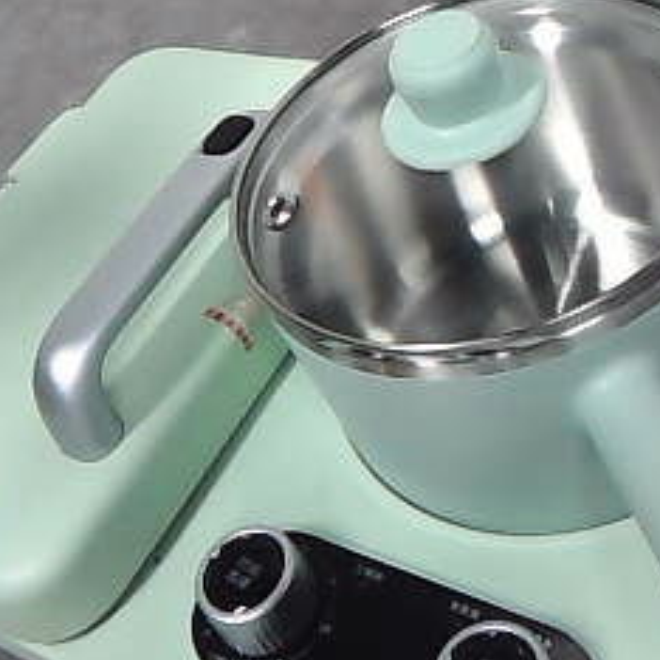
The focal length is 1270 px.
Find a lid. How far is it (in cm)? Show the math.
Pixel: (526, 156)
Opposite edges: (423, 8), (568, 345)
Span in the image = sqrt((568 - 423)^2 + (345 - 8)^2) = 367 px
Actual span ≈ 10.1 cm
Distance from the camera = focal length * actual span / span in the image = 1270 * 10.1 / 367 = 35.0 cm
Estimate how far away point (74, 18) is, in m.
0.824
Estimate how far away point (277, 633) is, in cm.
37.5
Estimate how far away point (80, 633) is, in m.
0.410
